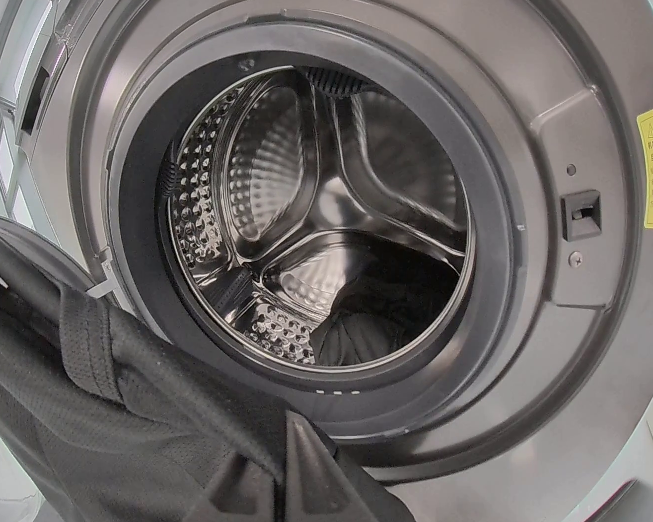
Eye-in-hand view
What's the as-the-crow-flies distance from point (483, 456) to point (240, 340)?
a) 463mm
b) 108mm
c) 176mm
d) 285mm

d

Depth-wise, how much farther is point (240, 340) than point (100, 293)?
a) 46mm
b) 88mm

b

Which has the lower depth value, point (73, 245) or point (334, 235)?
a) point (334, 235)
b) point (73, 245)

b

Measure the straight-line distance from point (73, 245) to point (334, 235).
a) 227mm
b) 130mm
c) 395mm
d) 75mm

c

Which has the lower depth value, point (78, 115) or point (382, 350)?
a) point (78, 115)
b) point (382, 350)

a

